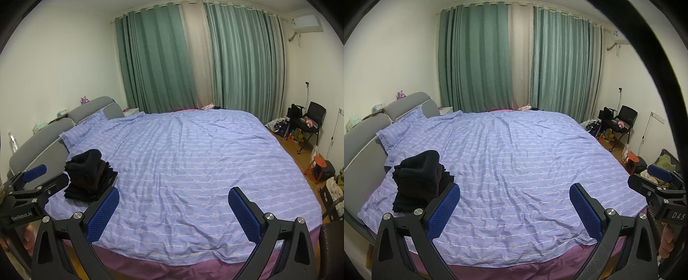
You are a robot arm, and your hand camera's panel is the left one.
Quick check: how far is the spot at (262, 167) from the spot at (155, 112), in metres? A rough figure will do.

2.24 metres

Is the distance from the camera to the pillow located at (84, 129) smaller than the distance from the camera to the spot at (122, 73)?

yes

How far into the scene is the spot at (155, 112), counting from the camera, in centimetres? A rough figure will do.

254 centimetres

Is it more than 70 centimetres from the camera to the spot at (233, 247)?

no

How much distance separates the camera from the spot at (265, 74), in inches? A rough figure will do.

69 inches

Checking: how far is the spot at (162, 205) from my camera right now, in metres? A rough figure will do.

0.58 metres

